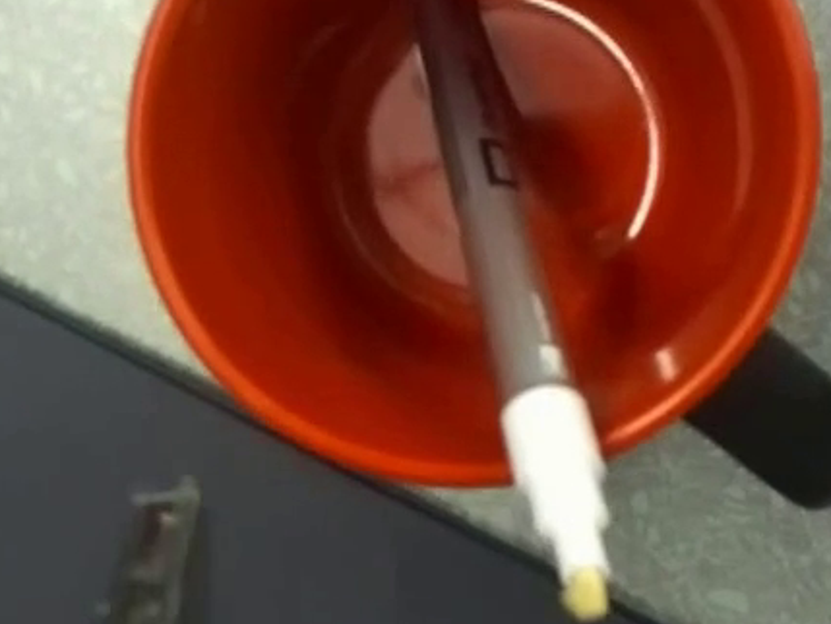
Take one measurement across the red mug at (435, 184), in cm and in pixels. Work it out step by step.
True size: about 8.7 cm
Edges: (140, 242), (819, 111)
Size in pixels = sqrt((819 - 140)^2 + (242 - 111)^2) = 692 px
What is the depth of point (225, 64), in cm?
20.8
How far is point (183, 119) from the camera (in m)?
0.20
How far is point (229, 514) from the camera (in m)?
0.27
